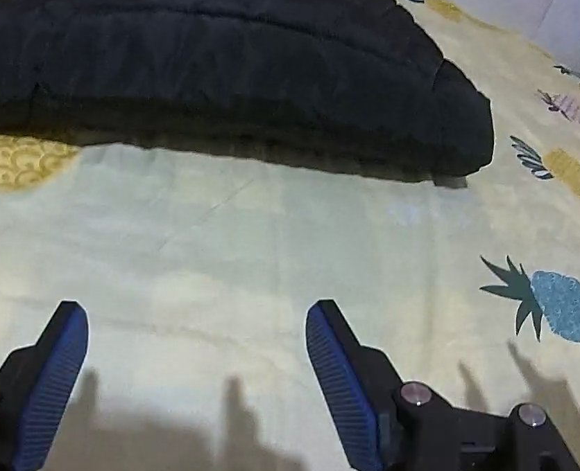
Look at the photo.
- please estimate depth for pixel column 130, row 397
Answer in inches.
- ~7.0 in.
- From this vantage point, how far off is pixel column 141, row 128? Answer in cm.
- ~28.4 cm.
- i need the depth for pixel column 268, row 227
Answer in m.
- ~0.281 m.
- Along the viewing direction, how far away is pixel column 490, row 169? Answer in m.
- ~0.453 m.
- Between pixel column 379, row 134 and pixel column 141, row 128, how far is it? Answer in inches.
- ~7.1 in.
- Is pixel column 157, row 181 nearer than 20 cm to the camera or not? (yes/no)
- No.
